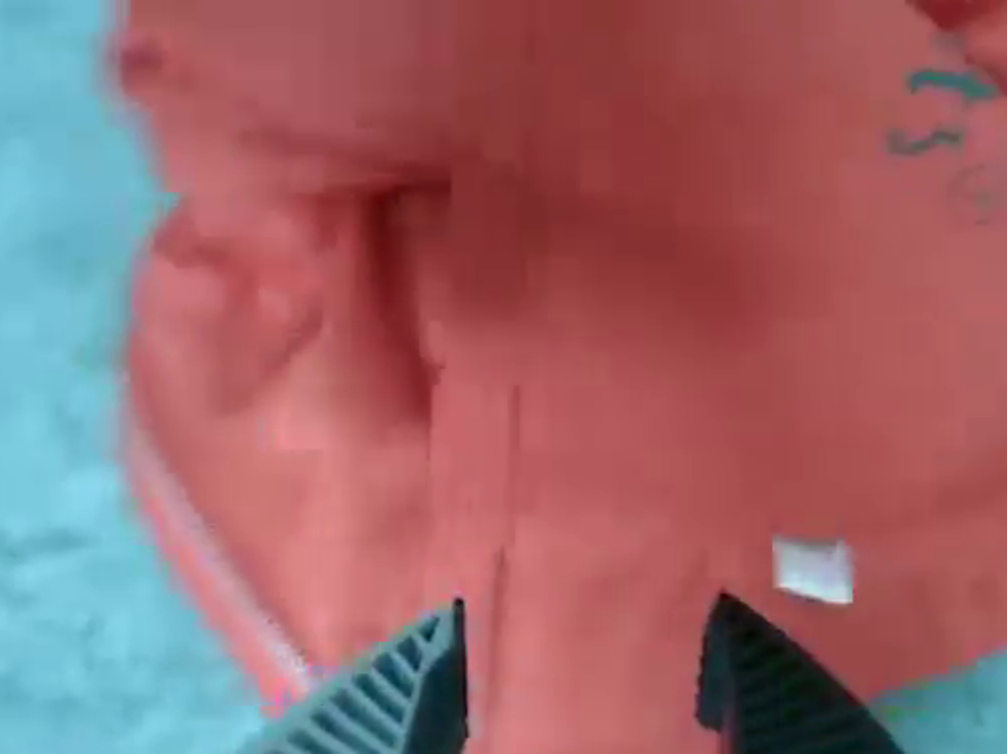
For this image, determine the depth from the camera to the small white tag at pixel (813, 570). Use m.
0.189 m

